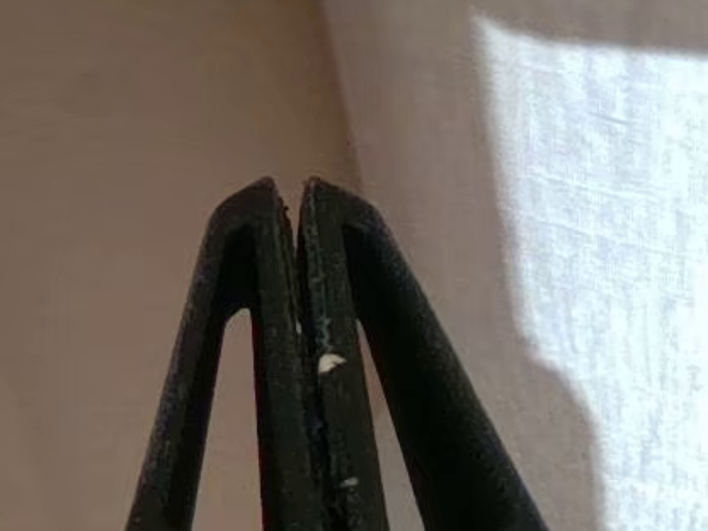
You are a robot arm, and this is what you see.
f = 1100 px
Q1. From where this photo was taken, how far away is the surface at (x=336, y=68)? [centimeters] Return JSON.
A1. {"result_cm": 24.4}

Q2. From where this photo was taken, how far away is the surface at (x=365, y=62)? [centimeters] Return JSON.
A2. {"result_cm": 23.8}

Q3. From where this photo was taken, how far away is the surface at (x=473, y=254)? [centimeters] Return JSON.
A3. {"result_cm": 26.0}

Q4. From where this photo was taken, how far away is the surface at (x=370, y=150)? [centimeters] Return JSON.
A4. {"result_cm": 25.5}

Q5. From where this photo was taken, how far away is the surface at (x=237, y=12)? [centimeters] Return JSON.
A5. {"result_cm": 21.2}

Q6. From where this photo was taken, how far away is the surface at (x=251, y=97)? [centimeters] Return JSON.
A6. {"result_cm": 22.1}

